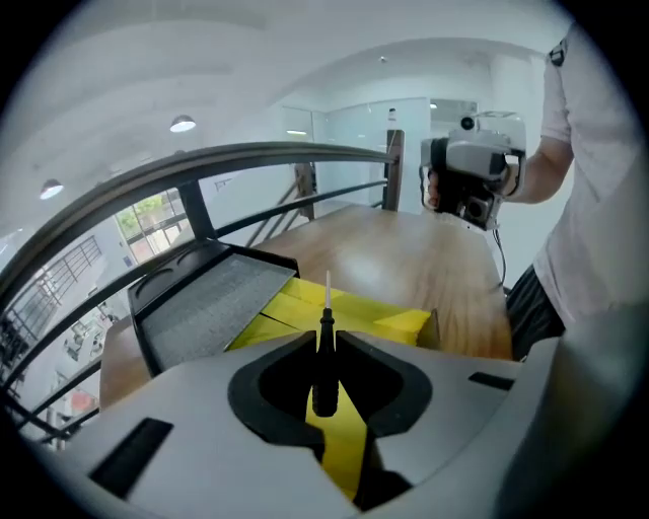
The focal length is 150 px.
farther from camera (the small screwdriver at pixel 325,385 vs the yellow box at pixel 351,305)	yellow box
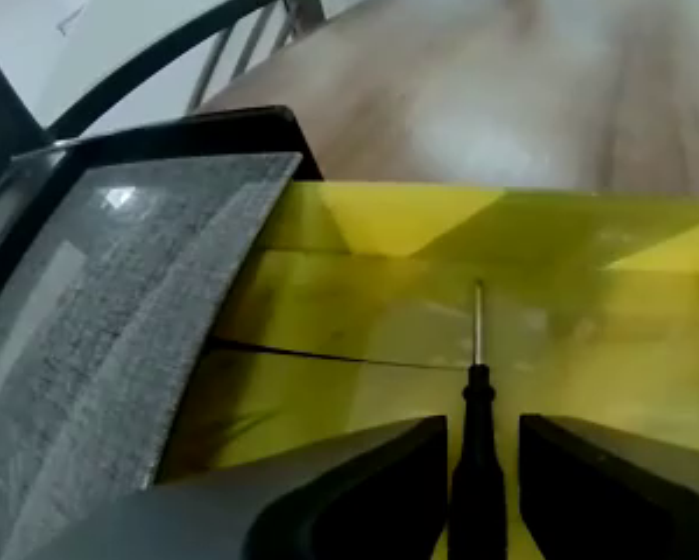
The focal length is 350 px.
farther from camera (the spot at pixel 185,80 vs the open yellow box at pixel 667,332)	spot at pixel 185,80
